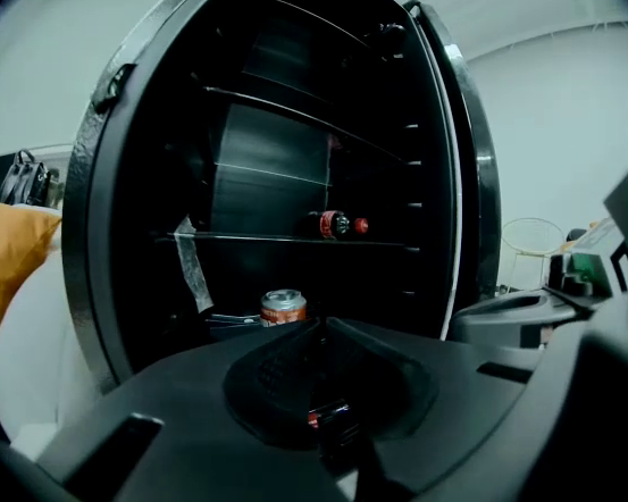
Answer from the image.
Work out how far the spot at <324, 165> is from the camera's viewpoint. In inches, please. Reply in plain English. The spot at <324, 165> sits about 16.6 in away.
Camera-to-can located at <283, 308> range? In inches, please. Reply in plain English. Roughly 8.6 in from the viewpoint.
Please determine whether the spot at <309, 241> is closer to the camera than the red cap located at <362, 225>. Yes.
